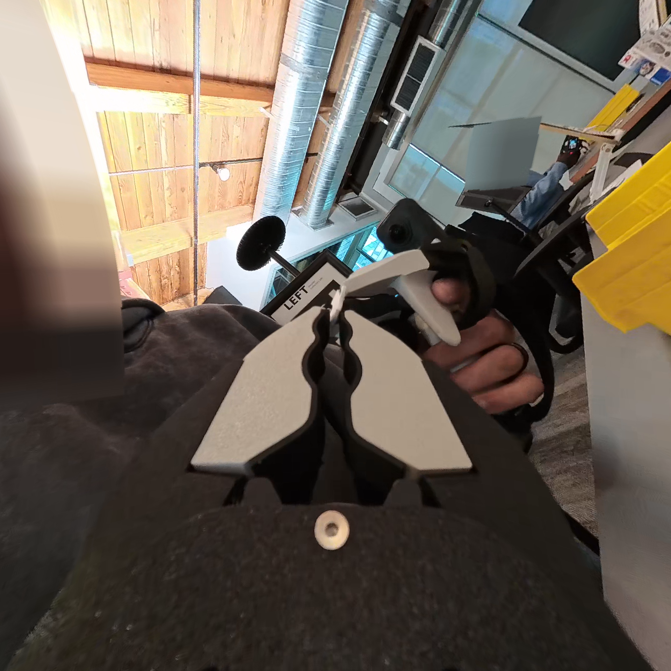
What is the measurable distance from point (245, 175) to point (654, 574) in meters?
4.090

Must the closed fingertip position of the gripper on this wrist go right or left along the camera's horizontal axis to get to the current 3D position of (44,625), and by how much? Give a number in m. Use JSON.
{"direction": "left", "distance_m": 0.043}

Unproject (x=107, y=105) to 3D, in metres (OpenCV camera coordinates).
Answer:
(-1.411, -1.426, 1.744)

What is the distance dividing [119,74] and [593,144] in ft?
9.519

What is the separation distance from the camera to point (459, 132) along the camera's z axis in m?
4.221

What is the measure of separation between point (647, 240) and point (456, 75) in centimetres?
532.6

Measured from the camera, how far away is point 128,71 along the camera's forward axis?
1.906 m

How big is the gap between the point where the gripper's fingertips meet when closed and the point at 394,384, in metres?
0.066

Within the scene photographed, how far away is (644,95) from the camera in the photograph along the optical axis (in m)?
1.418

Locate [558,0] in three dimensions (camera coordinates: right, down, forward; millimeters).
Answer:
(1828, -2745, 2309)

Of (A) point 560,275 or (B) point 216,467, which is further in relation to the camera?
(A) point 560,275

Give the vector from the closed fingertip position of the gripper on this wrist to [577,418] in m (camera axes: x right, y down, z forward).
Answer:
(1.110, 0.389, 1.146)

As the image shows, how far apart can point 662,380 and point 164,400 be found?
42.8 cm

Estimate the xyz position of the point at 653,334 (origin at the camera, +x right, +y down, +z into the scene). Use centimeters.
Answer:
(31.8, -0.1, 28.2)

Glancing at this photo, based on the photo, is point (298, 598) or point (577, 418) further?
point (577, 418)

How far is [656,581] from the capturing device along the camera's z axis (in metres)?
0.152

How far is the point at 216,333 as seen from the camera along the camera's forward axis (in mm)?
328

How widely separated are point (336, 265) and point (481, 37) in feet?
16.520

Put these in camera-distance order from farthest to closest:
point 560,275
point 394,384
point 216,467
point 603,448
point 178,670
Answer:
point 560,275 → point 603,448 → point 394,384 → point 216,467 → point 178,670

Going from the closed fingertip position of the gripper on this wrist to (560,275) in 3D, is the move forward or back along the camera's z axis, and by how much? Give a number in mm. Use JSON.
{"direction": "forward", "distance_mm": 659}

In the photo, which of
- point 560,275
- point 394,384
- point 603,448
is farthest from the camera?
point 560,275

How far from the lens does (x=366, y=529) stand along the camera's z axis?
4.9cm

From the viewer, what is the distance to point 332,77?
11.011 feet

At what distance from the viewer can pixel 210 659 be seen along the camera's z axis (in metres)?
0.037

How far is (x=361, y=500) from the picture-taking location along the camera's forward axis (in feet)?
0.839

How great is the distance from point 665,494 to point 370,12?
11.976 feet
